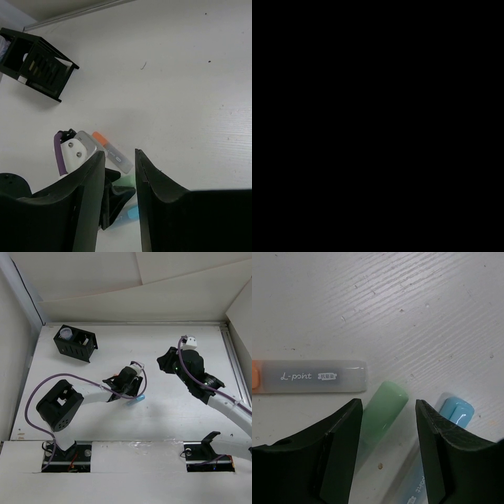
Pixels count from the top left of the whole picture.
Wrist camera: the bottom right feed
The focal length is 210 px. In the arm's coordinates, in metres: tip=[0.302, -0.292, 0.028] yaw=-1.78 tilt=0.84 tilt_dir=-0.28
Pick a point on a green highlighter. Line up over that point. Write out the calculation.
Green highlighter: pixel (384, 409)
Going straight down, the gripper lands at: (387, 402)
Gap right in the image ≈ -0.002 m
Gap up in the image ≈ -0.006 m
Image right, in the arm's axes = (cos(yaw), sin(yaw)) = (cos(-1.78), sin(-1.78)) = (-0.208, -0.978)
Image up, in the arm's axes = (-sin(yaw), cos(yaw)) = (0.978, -0.208)
Move = gap right × image right + gap up × image up = -0.002 × (-0.208, -0.978) + (-0.006) × (0.978, -0.208) = (-0.005, 0.003) m
Goal = tip + move = (0.302, -0.292) + (-0.005, 0.003) = (0.297, -0.289) m
Distance to move = √((-0.005)² + 0.003²) = 0.006 m
Lined up already (within 0.02 m)? 0.006 < 0.02, so yes
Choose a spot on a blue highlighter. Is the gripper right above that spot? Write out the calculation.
Blue highlighter: pixel (455, 411)
Going straight down, the gripper lands at: (387, 402)
Gap right in the image ≈ 0.052 m
Gap up in the image ≈ -0.007 m
Image right, in the arm's axes = (cos(yaw), sin(yaw)) = (cos(-1.78), sin(-1.78)) = (-0.208, -0.978)
Image up, in the arm's axes = (-sin(yaw), cos(yaw)) = (0.978, -0.208)
Move = gap right × image right + gap up × image up = 0.052 × (-0.208, -0.978) + (-0.007) × (0.978, -0.208) = (-0.018, -0.049) m
Goal = tip + move = (0.302, -0.292) + (-0.018, -0.049) = (0.284, -0.341) m
Distance to move = √((-0.018)² + (-0.049)²) = 0.052 m
Lined up (within 0.02 m)? 0.052 ≥ 0.02, so no
